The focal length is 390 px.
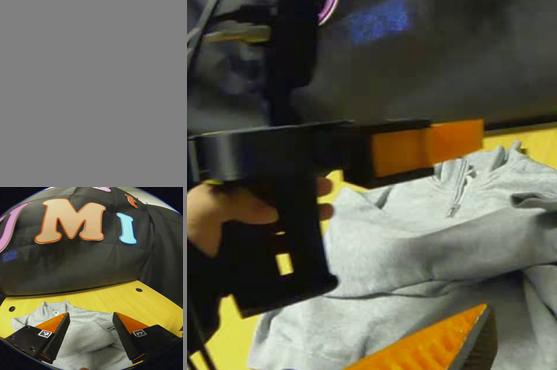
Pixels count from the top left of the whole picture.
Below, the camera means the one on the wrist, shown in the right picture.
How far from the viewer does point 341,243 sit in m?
0.46

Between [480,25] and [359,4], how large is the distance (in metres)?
0.25

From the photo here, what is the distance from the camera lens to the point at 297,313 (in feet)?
1.57

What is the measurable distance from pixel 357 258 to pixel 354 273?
0.068 ft

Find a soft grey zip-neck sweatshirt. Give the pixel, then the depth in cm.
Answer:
[482,273], 34.6 cm

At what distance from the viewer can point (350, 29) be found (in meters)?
0.70

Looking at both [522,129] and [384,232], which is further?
[522,129]

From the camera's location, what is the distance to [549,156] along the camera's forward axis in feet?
1.71

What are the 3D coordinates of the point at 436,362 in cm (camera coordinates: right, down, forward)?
(1.4, 6.5, 11.2)

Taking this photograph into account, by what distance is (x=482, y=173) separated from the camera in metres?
0.54

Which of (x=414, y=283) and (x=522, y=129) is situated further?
(x=522, y=129)

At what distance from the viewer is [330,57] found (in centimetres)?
76.5

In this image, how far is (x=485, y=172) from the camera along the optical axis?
1.726 ft

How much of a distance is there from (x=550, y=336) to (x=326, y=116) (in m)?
0.73

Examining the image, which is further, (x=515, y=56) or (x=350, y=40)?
(x=350, y=40)

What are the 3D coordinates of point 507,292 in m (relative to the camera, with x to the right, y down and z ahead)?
(0.124, 0.122, 0.342)

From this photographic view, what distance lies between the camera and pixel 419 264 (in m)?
0.38

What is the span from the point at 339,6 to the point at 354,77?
0.17 meters
